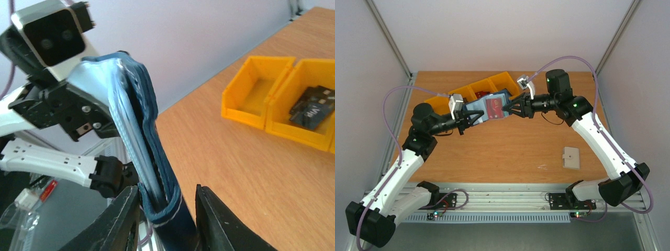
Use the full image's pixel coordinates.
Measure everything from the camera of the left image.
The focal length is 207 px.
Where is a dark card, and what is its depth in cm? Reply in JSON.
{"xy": [314, 107], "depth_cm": 44.6}
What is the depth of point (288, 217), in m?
0.362
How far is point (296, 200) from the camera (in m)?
0.371
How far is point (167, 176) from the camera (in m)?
0.085
